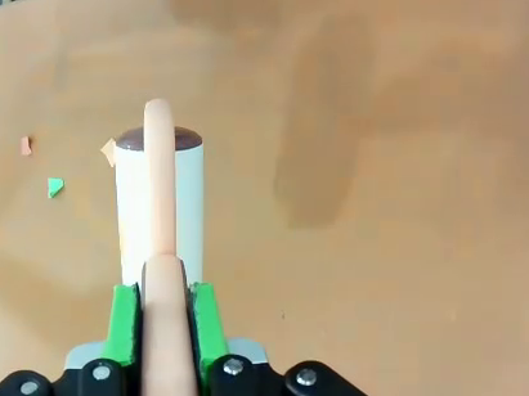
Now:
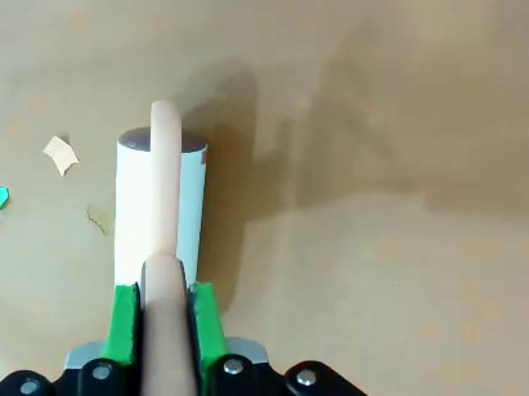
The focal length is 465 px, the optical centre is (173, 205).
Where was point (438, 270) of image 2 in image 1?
[359, 215]
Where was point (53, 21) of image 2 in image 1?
[120, 62]
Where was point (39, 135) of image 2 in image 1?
[97, 138]
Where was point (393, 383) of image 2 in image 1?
[336, 298]
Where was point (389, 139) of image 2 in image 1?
[328, 137]
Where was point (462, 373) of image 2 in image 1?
[382, 286]
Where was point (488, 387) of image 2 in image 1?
[401, 296]
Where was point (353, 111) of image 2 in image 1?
[308, 122]
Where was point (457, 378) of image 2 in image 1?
[379, 291]
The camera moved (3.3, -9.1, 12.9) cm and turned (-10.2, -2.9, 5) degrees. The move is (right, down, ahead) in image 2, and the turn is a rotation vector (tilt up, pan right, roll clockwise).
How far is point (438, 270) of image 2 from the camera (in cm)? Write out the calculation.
Same point in image 1: (359, 215)
Lens distortion: too large to triangulate
Estimated depth ~ 18.2 cm
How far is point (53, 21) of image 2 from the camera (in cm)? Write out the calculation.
Same point in image 1: (120, 62)
Lens distortion: too large to triangulate
Estimated depth ~ 27.9 cm
